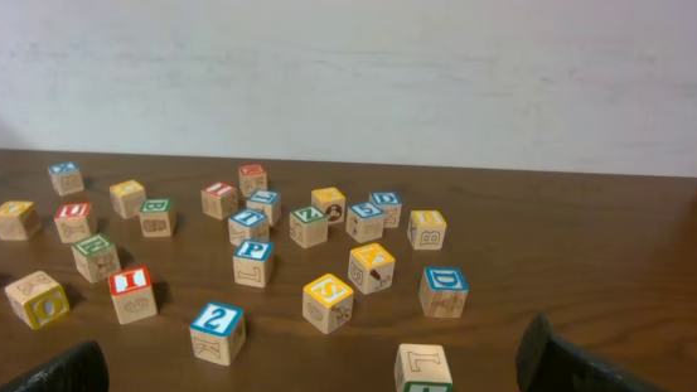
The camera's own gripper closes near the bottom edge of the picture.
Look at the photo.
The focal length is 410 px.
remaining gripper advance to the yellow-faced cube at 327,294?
about 19.0cm
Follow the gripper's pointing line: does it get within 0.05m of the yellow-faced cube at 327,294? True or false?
false
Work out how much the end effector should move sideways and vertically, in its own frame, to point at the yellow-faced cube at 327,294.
right by 1.4cm; down by 10.6cm
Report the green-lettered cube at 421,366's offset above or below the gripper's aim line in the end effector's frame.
down by 11.5cm
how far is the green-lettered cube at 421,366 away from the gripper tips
about 18.4cm
